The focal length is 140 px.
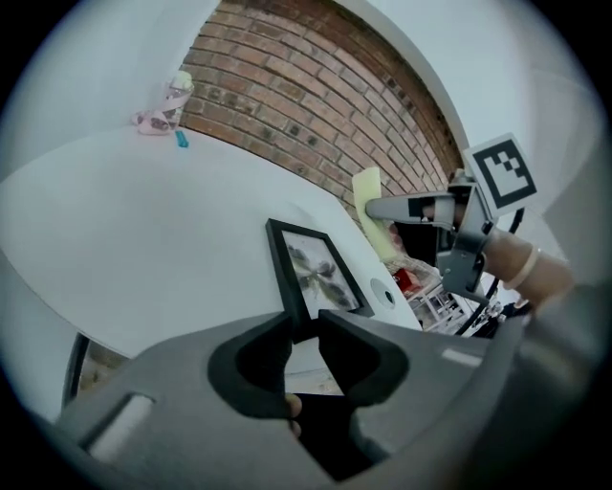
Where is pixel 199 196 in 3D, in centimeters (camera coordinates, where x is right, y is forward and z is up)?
(-14.0, 16.1, 6.1)

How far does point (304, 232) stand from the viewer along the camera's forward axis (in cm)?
22.1

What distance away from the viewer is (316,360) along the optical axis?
0.098 m

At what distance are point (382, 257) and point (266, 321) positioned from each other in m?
0.158

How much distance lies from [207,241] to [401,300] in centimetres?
34.8

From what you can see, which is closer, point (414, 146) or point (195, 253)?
point (195, 253)

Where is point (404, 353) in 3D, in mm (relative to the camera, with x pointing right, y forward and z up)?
(36, 39, -41)

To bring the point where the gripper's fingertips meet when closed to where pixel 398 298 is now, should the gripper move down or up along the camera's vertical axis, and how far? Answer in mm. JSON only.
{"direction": "down", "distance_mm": 62}

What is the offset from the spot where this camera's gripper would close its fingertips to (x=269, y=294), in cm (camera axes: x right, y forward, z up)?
(-4.1, 1.3, 0.7)

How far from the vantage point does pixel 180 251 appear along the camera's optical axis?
0.101 m

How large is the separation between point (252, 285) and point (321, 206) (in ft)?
1.107

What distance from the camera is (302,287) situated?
14.2cm

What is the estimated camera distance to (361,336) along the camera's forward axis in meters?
0.059

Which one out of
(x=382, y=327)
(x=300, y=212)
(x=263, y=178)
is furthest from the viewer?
(x=263, y=178)

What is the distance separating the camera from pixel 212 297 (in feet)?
0.308

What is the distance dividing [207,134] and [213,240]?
543 mm

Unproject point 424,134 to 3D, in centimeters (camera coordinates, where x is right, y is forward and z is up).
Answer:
(59.5, 50.0, 54.8)

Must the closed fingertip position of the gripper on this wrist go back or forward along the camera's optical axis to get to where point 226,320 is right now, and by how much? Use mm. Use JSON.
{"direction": "back", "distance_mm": 22}

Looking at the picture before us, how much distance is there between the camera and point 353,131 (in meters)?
0.482

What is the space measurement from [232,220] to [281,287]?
102 mm

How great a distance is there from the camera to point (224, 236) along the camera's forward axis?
0.461ft

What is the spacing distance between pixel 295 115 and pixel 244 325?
61.3cm

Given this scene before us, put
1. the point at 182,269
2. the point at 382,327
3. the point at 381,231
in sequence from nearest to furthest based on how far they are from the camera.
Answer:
the point at 382,327
the point at 182,269
the point at 381,231

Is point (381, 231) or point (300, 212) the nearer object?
point (381, 231)

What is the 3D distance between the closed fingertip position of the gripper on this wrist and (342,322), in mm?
35

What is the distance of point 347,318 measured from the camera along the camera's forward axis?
85 millimetres

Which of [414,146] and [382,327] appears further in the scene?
[414,146]
